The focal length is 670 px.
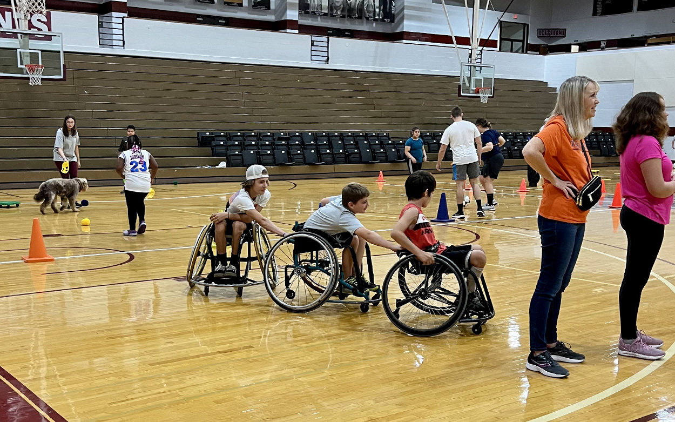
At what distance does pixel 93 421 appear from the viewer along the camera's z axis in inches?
119

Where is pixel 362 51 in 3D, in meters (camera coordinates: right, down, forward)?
(0.84, -5.46, 22.91)

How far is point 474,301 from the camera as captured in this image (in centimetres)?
450

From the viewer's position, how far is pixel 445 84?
2405 cm

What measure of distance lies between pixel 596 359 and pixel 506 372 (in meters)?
0.62

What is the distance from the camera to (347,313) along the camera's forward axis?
4992 millimetres

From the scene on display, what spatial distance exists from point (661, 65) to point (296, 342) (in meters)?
23.9

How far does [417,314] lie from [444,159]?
16629 mm

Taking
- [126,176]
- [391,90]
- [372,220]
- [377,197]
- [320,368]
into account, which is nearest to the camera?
[320,368]

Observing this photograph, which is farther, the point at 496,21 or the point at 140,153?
the point at 496,21

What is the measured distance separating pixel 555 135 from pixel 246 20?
2208 centimetres

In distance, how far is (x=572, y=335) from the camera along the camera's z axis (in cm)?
442

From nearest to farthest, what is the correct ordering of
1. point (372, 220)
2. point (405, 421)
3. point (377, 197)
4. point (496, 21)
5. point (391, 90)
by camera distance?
point (405, 421)
point (372, 220)
point (377, 197)
point (391, 90)
point (496, 21)

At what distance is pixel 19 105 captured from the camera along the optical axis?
16.2 metres

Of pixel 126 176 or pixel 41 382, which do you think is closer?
pixel 41 382

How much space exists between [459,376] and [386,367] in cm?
42

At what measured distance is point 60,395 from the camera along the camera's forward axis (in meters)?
3.32

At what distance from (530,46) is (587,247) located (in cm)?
2465

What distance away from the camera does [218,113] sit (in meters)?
19.0

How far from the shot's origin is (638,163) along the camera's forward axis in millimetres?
3723

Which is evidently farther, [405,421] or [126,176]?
[126,176]

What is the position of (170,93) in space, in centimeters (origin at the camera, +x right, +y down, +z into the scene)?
(-463, -326, 1856)

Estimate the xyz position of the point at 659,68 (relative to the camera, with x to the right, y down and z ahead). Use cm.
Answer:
(1165, -516, 2416)
